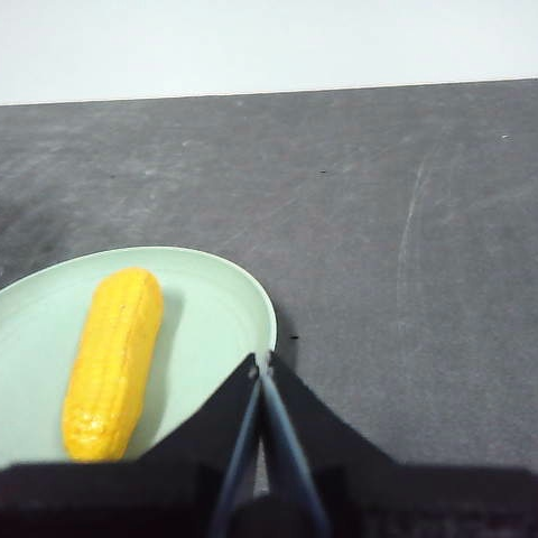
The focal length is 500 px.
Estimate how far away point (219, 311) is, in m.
0.328
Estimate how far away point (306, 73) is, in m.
0.739
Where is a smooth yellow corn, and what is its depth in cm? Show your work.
Pixel: (108, 381)
Endpoints: (77, 356), (147, 373)
Size in the image = √((147 - 77)² + (373 - 356)²) = 72 px
Physical size ≈ 3.6 cm
Depth = focal length × physical size / size in the image = 500 × 3.6 / 72 = 25.0 cm
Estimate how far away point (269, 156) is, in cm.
55.8
